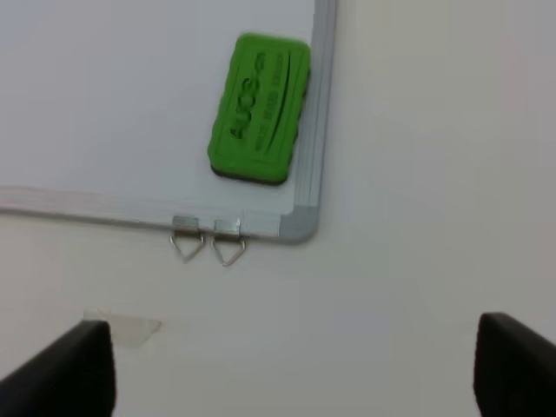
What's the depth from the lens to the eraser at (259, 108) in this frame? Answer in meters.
approx. 0.385 m
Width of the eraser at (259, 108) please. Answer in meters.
approx. 0.059 m
